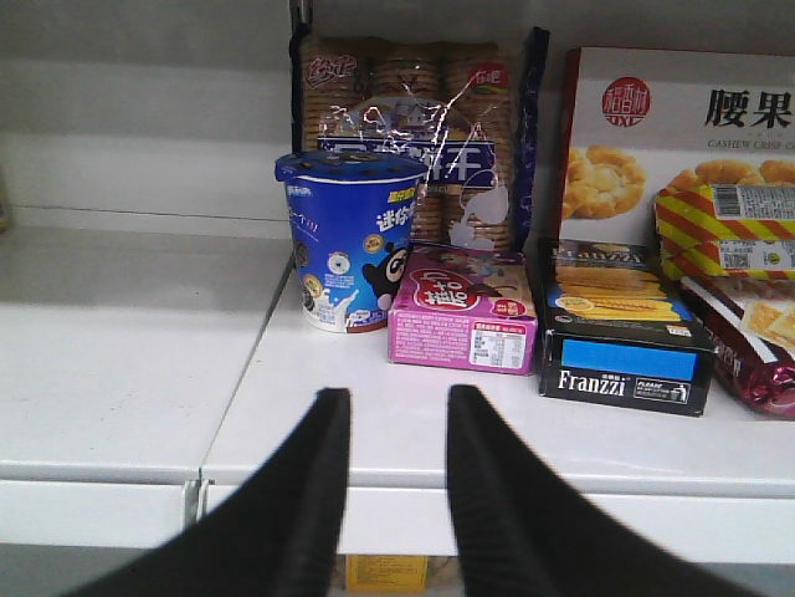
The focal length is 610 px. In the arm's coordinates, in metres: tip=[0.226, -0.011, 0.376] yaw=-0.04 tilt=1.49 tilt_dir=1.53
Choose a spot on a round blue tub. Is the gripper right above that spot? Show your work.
Round blue tub: pixel (348, 236)
Spot straight below the gripper: below the image
Gap right in the image: about -0.026 m
Gap up in the image: about 0.252 m
Image right, in the arm's axes = (cos(yaw), sin(yaw)) = (cos(-0.04), sin(-0.04)) = (0.999, -0.040)
Image up, in the arm's axes = (-sin(yaw), cos(yaw)) = (0.040, 0.999)
Move = gap right * image right + gap up * image up = -0.026 * (0.999, -0.040) + 0.252 * (0.040, 0.999) = (-0.016, 0.253) m
Goal = tip + move = (0.226, -0.011) + (-0.016, 0.253) = (0.210, 0.242) m
Length of the move = sqrt((-0.016)^2 + 0.253^2) = 0.254 m
Lined up (within 0.02 m)? 0.254 >= 0.02, so no
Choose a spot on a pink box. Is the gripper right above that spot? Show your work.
Pink box: pixel (463, 310)
Spot straight below the gripper: below the image
Gap right in the image: about 0.044 m
Gap up in the image: about 0.222 m
Image right, in the arm's axes = (cos(yaw), sin(yaw)) = (cos(-0.04), sin(-0.04)) = (0.999, -0.040)
Image up, in the arm's axes = (-sin(yaw), cos(yaw)) = (0.040, 0.999)
Move = gap right * image right + gap up * image up = 0.044 * (0.999, -0.040) + 0.222 * (0.040, 0.999) = (0.053, 0.220) m
Goal = tip + move = (0.226, -0.011) + (0.053, 0.220) = (0.279, 0.209) m
Length of the move = sqrt(0.053^2 + 0.220^2) = 0.226 m
Lined up (within 0.02 m)? 0.226 >= 0.02, so no
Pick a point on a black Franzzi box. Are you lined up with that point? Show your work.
Black Franzzi box: pixel (629, 341)
Spot straight below the gripper: below the image
Gap right in the image: about 0.123 m
Gap up in the image: about 0.175 m
Image right, in the arm's axes = (cos(yaw), sin(yaw)) = (cos(-0.04), sin(-0.04)) = (0.999, -0.040)
Image up, in the arm's axes = (-sin(yaw), cos(yaw)) = (0.040, 0.999)
Move = gap right * image right + gap up * image up = 0.123 * (0.999, -0.040) + 0.175 * (0.040, 0.999) = (0.130, 0.170) m
Goal = tip + move = (0.226, -0.011) + (0.130, 0.170) = (0.356, 0.159) m
Length of the move = sqrt(0.130^2 + 0.170^2) = 0.214 m
Lined up (within 0.02 m)? 0.214 >= 0.02, so no
